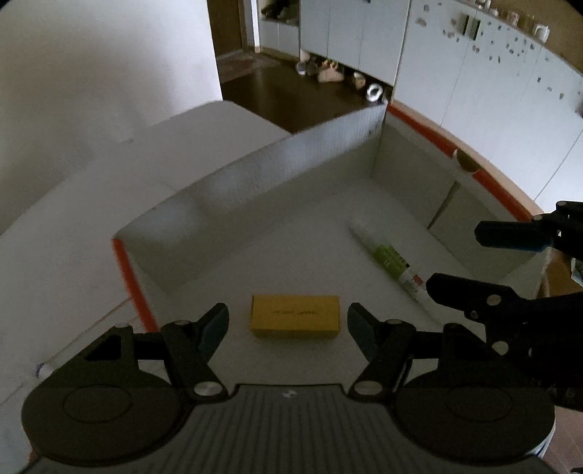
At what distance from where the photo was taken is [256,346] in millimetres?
227

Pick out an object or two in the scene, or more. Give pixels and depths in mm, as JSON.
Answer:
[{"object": "white box", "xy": [328, 171], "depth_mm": 272}]

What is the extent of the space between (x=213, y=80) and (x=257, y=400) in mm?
1302

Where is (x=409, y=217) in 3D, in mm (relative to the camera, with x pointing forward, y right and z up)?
(297, 140, 30)

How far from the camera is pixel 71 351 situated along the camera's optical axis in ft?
0.72

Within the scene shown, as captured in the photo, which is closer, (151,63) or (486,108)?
(151,63)

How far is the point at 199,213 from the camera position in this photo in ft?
0.67

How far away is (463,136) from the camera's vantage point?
56.29 inches

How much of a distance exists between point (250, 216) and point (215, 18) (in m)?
2.84

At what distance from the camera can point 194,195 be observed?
0.19 m

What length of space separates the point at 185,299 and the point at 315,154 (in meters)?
0.18

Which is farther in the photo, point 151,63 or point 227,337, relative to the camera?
point 151,63

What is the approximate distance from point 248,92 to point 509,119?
1867mm

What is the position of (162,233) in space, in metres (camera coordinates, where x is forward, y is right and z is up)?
(0.193, -0.097, 0.007)

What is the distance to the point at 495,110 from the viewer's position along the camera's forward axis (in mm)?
1117

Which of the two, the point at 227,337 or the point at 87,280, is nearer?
the point at 227,337

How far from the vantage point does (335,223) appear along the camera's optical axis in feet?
0.96

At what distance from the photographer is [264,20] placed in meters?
2.02
